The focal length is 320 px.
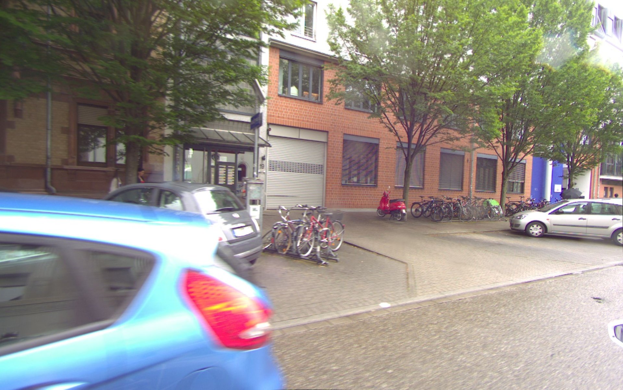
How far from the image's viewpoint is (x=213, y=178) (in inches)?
529

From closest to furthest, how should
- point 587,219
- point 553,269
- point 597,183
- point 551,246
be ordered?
point 553,269
point 551,246
point 587,219
point 597,183

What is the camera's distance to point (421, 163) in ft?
63.0

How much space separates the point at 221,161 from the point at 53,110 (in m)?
5.69

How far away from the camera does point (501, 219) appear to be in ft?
51.9

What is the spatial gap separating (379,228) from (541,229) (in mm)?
6640

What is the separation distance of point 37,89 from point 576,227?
16107 mm

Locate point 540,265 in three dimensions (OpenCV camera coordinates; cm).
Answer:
(508, 147, 717)

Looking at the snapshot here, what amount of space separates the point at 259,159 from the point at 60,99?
7.09m

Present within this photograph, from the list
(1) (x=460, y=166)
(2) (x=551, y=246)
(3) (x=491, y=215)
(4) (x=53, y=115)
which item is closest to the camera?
(2) (x=551, y=246)

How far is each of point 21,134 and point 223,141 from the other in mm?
6093

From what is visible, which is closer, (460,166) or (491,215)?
(491,215)

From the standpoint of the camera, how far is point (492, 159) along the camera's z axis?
22.7 m

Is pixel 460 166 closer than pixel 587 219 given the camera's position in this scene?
No

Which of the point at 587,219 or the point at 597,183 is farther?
the point at 597,183

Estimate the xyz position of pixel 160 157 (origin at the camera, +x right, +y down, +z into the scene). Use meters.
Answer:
(-5.82, -1.45, 12.17)

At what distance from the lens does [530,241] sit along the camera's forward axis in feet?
34.4

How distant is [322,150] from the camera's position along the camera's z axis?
15890 millimetres

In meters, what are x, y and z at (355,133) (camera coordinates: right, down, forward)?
(2.14, -3.19, 16.62)

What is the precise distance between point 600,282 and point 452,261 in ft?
8.44

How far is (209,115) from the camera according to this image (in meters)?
8.92

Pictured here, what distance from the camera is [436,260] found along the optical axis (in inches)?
279

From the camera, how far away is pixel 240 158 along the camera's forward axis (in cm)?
1570
